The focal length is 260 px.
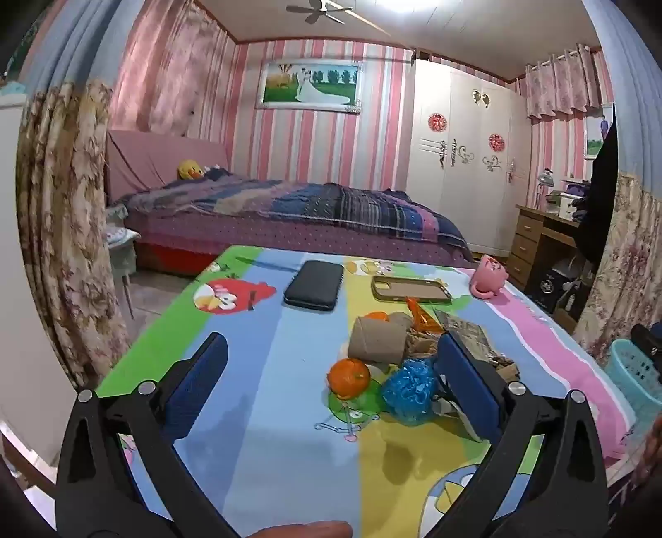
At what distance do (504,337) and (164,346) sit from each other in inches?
19.11

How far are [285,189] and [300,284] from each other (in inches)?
59.26

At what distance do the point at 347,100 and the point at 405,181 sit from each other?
129.3 cm

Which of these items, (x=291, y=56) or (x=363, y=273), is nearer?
(x=363, y=273)

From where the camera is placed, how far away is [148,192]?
142.6cm

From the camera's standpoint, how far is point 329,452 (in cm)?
16.5

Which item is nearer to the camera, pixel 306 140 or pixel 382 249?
pixel 382 249

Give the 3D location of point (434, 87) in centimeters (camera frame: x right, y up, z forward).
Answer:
(110.0, 187.2, 209.1)

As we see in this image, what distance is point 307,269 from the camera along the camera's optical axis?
47.3 cm

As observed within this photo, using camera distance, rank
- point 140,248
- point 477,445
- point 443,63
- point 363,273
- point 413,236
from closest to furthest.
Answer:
point 477,445, point 363,273, point 413,236, point 140,248, point 443,63

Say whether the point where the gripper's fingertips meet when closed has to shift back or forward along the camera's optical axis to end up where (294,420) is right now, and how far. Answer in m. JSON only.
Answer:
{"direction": "forward", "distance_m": 0.063}

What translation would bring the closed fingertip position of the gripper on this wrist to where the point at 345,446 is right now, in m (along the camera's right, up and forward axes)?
(0.012, -0.117, 0.041)

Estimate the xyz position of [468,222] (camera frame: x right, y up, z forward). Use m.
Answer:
(1.510, 0.445, 2.512)

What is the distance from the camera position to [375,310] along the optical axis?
0.393 meters

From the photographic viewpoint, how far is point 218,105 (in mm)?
2625

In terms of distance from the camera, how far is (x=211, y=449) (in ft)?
0.482

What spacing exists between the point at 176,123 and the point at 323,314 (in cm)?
258.3

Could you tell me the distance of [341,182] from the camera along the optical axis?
307.2cm

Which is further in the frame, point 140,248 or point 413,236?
point 140,248

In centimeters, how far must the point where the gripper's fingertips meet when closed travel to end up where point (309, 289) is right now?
27.9

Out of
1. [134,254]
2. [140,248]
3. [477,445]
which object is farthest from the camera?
[140,248]

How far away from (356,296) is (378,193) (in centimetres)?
176.1

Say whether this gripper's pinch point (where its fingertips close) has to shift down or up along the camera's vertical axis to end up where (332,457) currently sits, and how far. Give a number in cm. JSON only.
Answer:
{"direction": "down", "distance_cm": 12.0}

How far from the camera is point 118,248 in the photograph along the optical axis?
0.677 m

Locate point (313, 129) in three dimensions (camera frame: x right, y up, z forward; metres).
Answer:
(-0.214, 1.659, 2.876)

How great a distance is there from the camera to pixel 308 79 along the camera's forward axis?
263.9 cm

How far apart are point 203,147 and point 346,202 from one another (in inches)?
84.44
